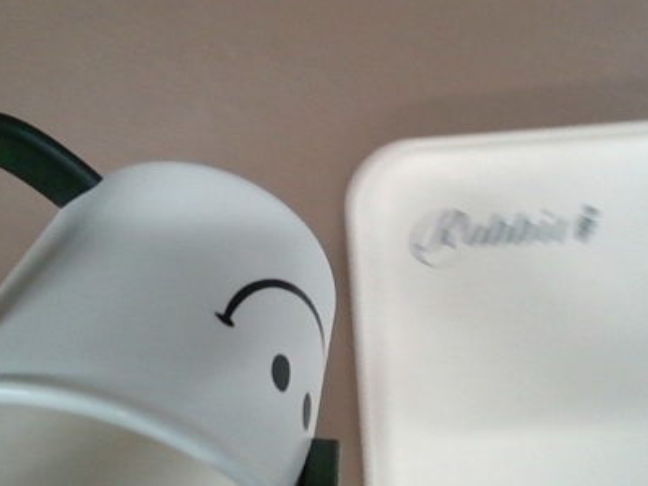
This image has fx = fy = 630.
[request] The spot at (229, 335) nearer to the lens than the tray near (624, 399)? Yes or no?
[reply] Yes.
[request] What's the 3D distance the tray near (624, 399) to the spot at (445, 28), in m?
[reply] 0.198 meters.
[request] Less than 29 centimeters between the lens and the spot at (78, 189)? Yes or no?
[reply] Yes.
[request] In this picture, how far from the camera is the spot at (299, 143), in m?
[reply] 0.325 meters.
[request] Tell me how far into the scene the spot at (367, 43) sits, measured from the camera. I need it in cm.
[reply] 31.1 centimeters.
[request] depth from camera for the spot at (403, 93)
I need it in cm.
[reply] 30.9 centimeters.
